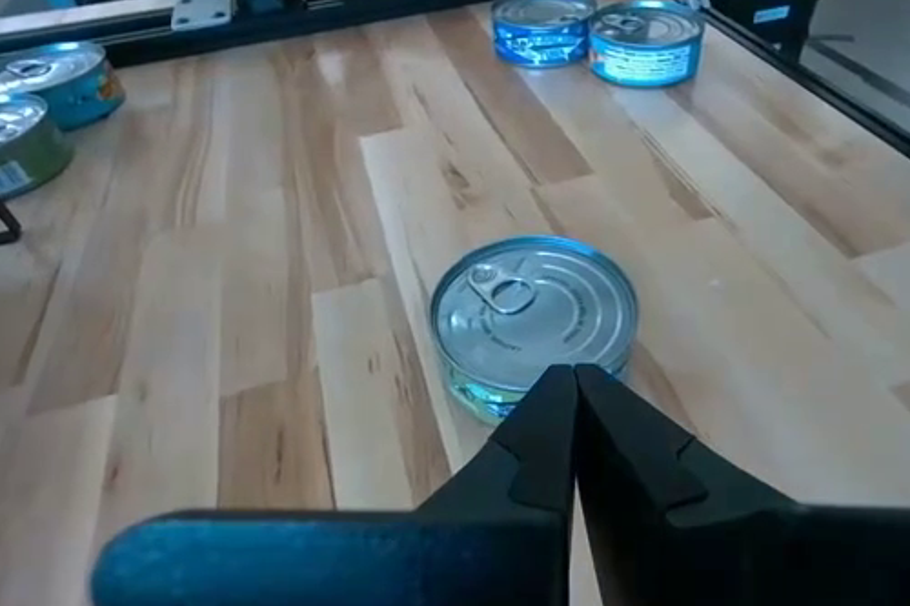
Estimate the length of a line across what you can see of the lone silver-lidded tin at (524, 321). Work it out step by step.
Physical size ≈ 8.4 cm
Endpoints: (440, 354), (629, 281)
Size in pixels = √((629 - 440)² + (354 - 281)²) = 203 px
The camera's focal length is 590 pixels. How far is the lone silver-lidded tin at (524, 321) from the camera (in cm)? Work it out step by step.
Distance from the camera = focal length × physical size / size in pixels = 590 × 8.4 / 203 = 24.4 cm
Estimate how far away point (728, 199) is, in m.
0.339
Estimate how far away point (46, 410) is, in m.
0.256
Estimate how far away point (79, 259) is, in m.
0.328
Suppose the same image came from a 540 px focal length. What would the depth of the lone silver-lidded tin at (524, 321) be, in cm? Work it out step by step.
Distance from the camera = focal length × physical size / size in pixels = 540 × 8.4 / 203 = 22.3 cm
